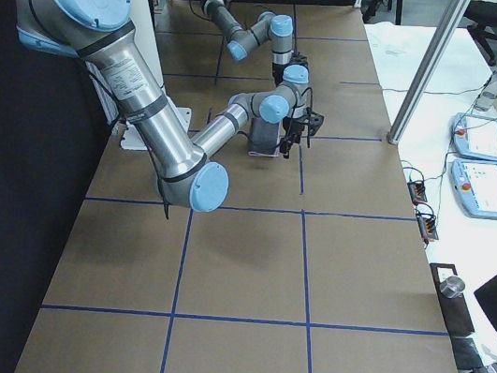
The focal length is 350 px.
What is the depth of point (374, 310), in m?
1.03
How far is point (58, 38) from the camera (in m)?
0.64
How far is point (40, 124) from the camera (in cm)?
109.5
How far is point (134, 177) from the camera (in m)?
1.33
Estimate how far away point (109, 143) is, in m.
1.44
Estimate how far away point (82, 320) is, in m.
1.01
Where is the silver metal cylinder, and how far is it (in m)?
(453, 286), 1.086 m
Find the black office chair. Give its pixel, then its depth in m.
(484, 19), 3.072 m
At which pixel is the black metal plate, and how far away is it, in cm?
(458, 319), 105.3 cm
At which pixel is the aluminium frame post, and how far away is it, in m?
(431, 66), 1.145 m
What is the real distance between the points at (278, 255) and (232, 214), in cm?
22.6
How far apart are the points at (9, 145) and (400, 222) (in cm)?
124.7
